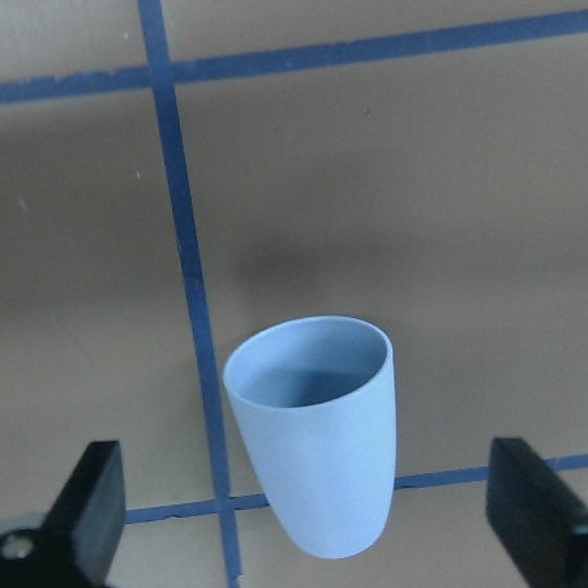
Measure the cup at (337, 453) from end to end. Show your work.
Real span: about 11.7 cm
Opposite edges: (293, 321), (368, 546)
Span in the image = sqrt((368 - 293)^2 + (546 - 321)^2) = 237 px
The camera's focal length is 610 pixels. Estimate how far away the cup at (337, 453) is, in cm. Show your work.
Distance from the camera = focal length * real span / span in the image = 610 * 11.7 / 237 = 30.1 cm
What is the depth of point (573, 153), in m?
0.298
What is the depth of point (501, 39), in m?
0.278
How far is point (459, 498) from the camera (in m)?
0.366
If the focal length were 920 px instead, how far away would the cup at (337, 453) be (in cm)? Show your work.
Distance from the camera = focal length * real span / span in the image = 920 * 11.7 / 237 = 45.4 cm
